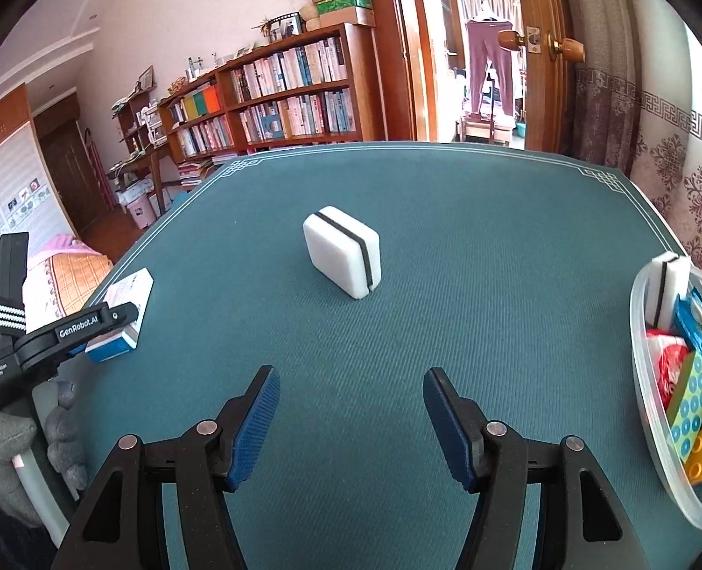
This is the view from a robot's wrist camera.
1. Report the depth value at point 364,399.
15.1 centimeters
2. Which is nearer to the camera, would you say: point 171,136 or point 182,338?
point 182,338
3. What's the camera-distance offset of point 212,186 beyond point 592,369?
32.5 centimeters
4. Can you estimate how far point 373,335 is from point 395,61?
131.2 centimeters
5. Length of the straight line joining point 212,186 and point 364,399?
46.5 centimeters
6. what depth is point 395,61 at
98.0 centimeters
7. Distance of point 373,335 from the lens?
18.1 centimeters
8. Estimate, in the real 3D scene, the distance from point 171,136 to point 592,369.
244.6 centimeters
